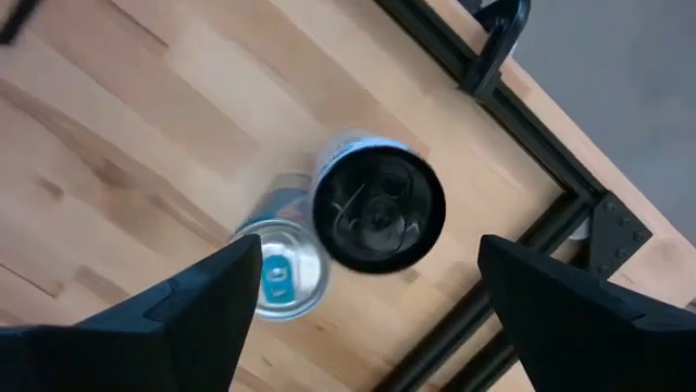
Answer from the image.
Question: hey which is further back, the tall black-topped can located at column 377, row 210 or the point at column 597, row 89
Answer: The point at column 597, row 89 lies farther out.

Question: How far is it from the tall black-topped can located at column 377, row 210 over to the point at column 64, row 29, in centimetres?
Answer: roughly 28.1 centimetres

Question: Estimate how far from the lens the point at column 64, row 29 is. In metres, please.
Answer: 0.260 metres.

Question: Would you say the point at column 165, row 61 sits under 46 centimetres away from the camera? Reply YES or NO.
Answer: YES

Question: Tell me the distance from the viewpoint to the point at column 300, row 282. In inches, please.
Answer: Around 6.7 inches.

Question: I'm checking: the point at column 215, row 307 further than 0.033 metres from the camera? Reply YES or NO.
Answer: YES

